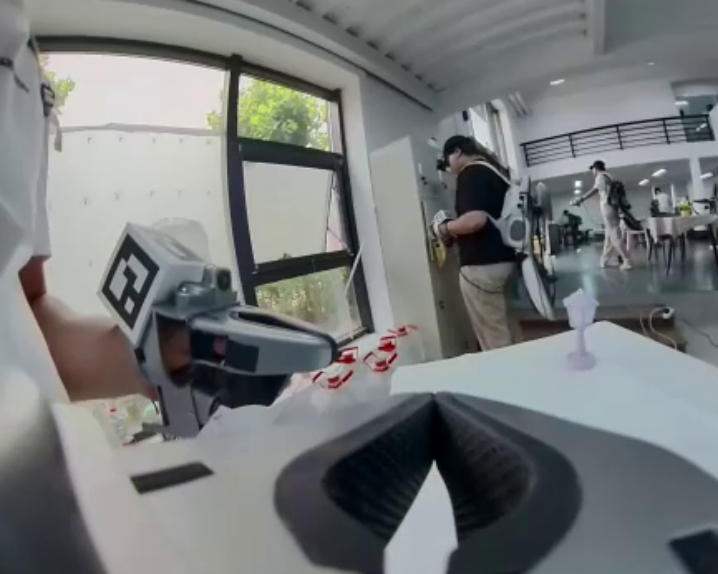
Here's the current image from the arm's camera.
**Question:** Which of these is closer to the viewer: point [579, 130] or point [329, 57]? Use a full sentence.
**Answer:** For point [579, 130] versus point [329, 57], closer to the camera is point [329, 57].

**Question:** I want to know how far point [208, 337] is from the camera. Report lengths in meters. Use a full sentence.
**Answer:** Relative to the camera, point [208, 337] sits at a depth of 0.19 m.

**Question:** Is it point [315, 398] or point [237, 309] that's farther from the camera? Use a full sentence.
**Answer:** In terms of distance to the camera, between point [315, 398] and point [237, 309] the larger belongs to point [315, 398].

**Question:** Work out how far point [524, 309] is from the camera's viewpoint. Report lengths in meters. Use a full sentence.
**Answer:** Measured from the camera, point [524, 309] is 2.25 m away.

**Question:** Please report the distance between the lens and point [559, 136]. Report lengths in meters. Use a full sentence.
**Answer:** Point [559, 136] sits 4.85 m from the camera.

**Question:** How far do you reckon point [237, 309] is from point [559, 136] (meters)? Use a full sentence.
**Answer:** distance from point [237, 309] to point [559, 136] is roughly 8.49 m

